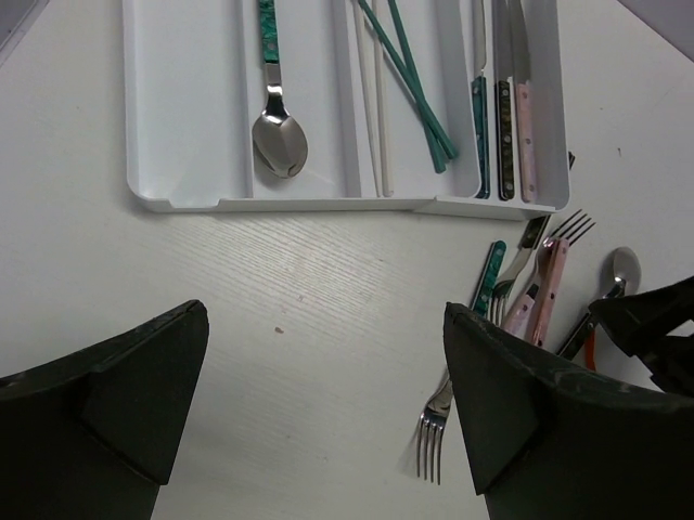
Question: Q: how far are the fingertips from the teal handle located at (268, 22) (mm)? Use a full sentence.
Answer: Measured at the fingertips, my distance to the teal handle located at (268, 22) is 283 millimetres.

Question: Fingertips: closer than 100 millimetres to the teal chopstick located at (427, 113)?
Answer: no

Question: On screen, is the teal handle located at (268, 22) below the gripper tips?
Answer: No.

